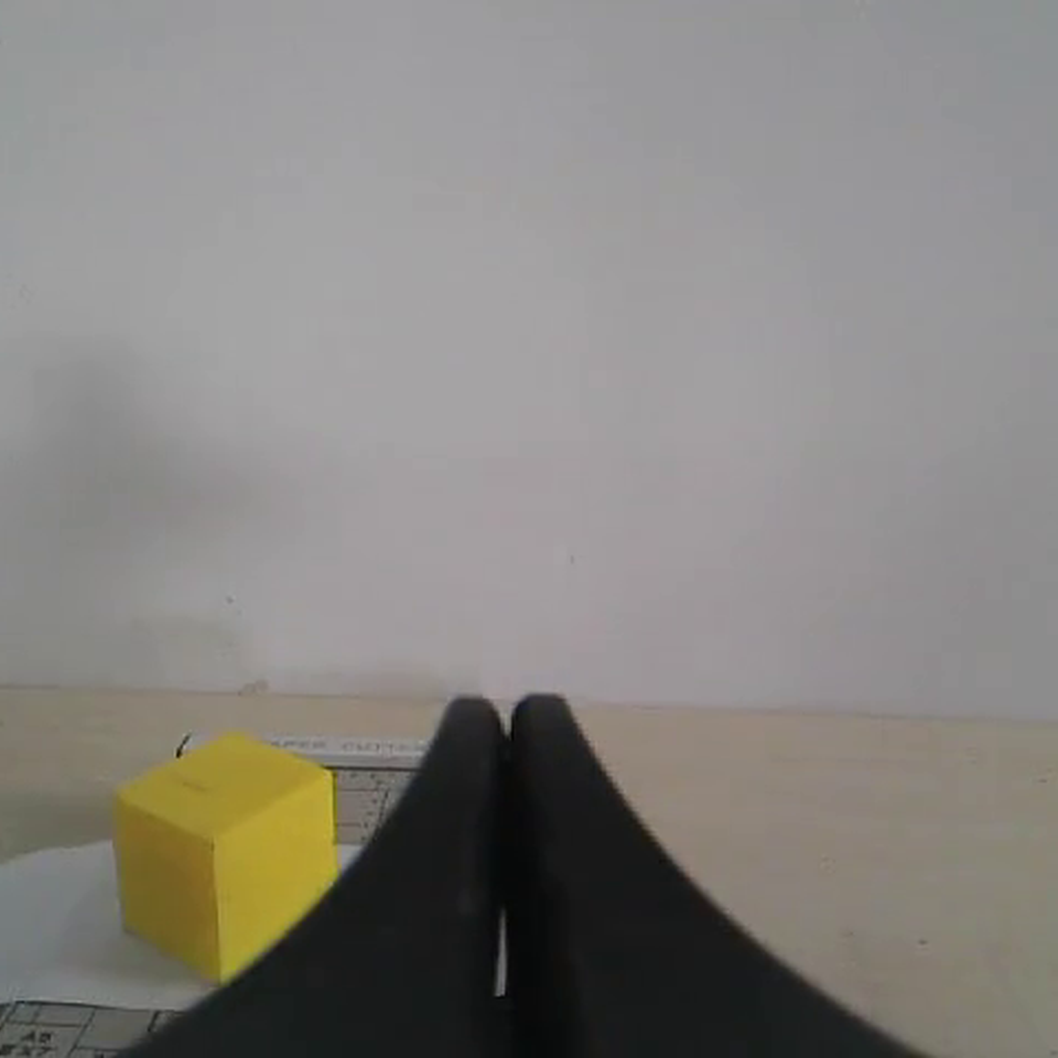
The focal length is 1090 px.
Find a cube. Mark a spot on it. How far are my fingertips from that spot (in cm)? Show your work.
Where the fingertips would meet: at (507, 778), depth ≈ 12.1 cm
Cube: at (225, 832), depth ≈ 40.3 cm
Forward = object depth − fingertip depth = 40.3 − 12.1 = 28.2 cm
Right of the fingertips ≈ -10.3 cm
Down from the fingertips ≈ 9.9 cm
Straight-line distance = √(forward² + right² + down²) = √(28.2² + (-10.3)² + 9.9²) = 31.6 cm
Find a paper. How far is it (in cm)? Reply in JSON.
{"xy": [29, 924], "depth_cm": 44.9}
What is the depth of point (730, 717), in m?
0.695
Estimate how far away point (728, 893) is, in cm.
52.2
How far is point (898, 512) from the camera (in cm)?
65.7
